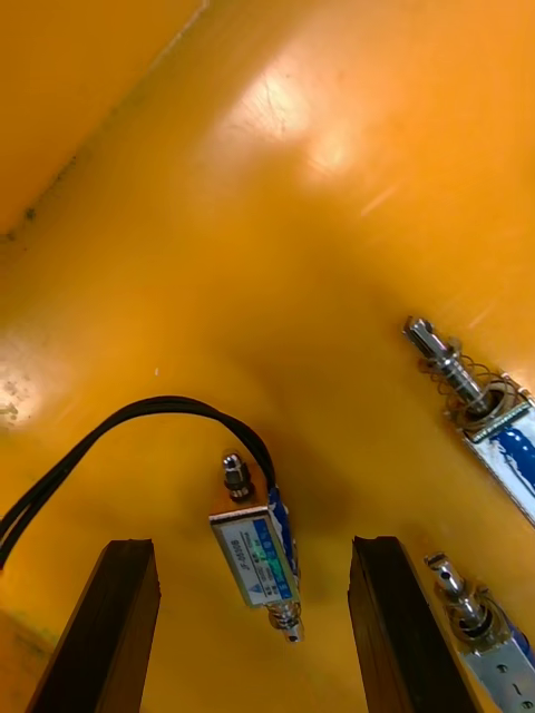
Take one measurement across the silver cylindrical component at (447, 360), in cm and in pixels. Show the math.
Actual span ~ 2.4 cm
Opposite edges: (408, 320), (491, 405)
Span in pixels = sqrt((491 - 408)**2 + (405 - 320)**2) = 119 px
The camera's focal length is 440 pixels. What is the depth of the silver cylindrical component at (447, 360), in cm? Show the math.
Depth = focal length * actual span / span in pixels = 440 * 2.4 / 119 = 8.9 cm
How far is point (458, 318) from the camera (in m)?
0.092
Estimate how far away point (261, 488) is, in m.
0.096
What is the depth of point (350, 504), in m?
0.109
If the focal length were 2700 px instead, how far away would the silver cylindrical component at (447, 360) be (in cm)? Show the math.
Depth = focal length * actual span / span in pixels = 2700 * 2.4 / 119 = 54.5 cm
